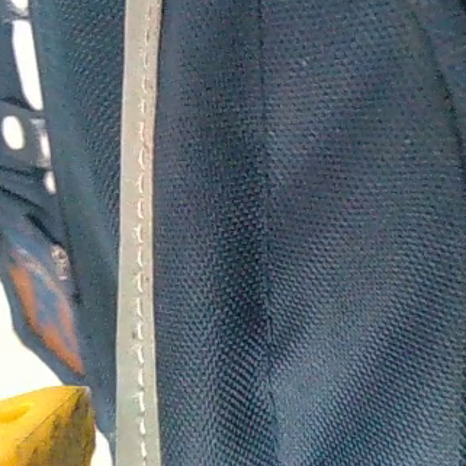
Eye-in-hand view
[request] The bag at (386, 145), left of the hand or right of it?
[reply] Right.
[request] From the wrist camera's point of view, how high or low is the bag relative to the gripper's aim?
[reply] Up 5 centimetres.
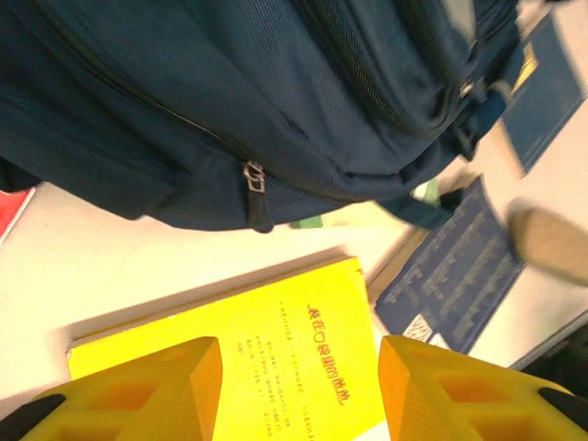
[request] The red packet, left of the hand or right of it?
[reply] Left.
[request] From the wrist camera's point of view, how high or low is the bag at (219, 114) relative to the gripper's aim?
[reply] Up 5 centimetres.
